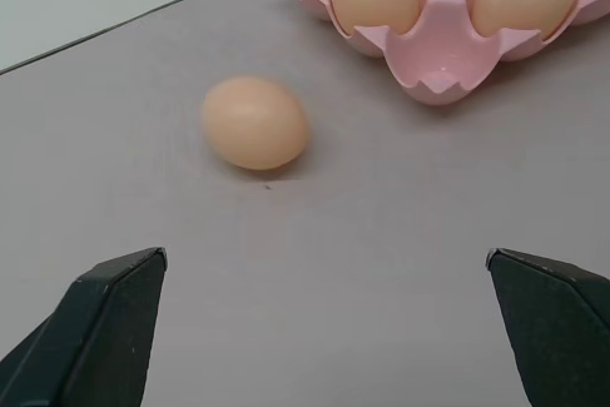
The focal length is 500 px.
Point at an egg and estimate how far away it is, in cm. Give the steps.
Pixel: (253, 119)
Endpoints: (203, 123), (307, 123)
Span in pixels = 307 - 203 = 104 px
True span ≈ 4.3 cm
Depth = focal length × true span / span in pixels = 500 × 4.3 / 104 = 20.7 cm
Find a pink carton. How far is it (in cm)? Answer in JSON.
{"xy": [440, 61], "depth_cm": 23.4}
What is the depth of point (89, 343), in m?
0.065
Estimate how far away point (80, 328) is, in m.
0.066
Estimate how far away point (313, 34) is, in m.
0.274
